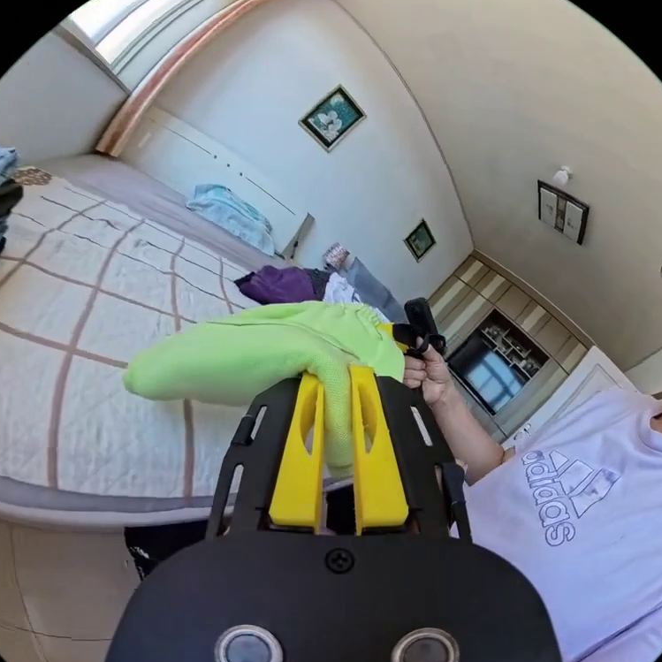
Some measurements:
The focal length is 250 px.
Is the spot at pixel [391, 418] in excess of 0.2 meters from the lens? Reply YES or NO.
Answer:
NO
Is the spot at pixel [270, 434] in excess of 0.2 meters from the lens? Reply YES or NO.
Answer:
NO
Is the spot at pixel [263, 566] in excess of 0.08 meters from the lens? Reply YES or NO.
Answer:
NO
